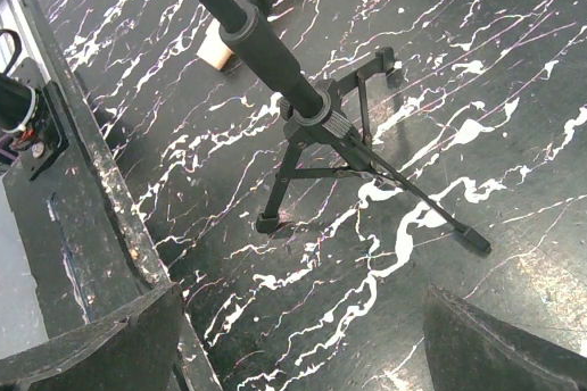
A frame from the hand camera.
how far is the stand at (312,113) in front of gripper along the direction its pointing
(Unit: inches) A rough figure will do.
5
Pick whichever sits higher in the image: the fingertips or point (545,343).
the fingertips
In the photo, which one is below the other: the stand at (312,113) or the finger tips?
the finger tips
